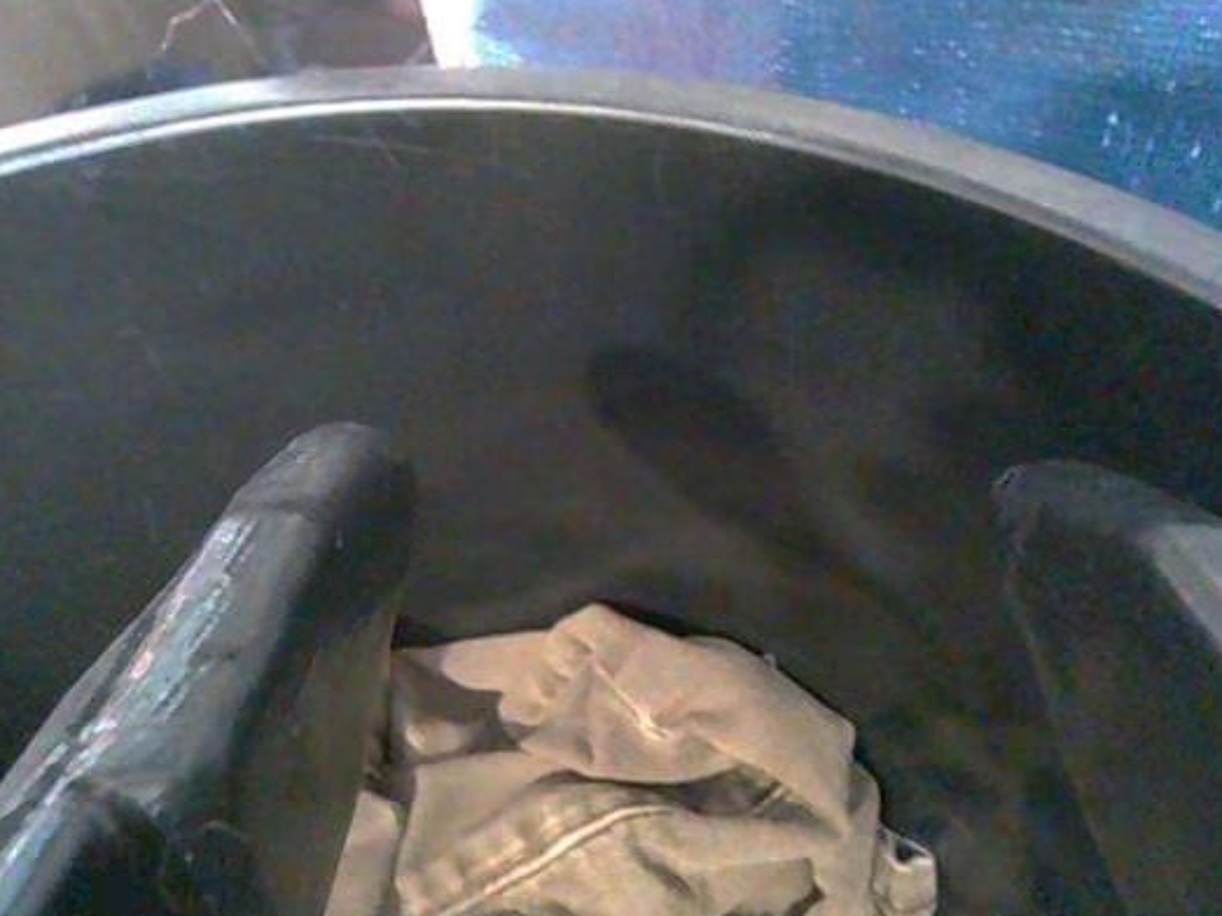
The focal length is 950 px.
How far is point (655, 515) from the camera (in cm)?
21.3
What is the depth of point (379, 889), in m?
0.210
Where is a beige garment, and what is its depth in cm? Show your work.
Location: (615, 812)
Edge pixels: (377, 778), (872, 778)
Apparent size = 872 - 377 = 495 px
True size ≈ 11.8 cm
Distance = focal length · true size / apparent size = 950 · 11.8 / 495 = 22.6 cm
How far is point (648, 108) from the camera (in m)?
0.138
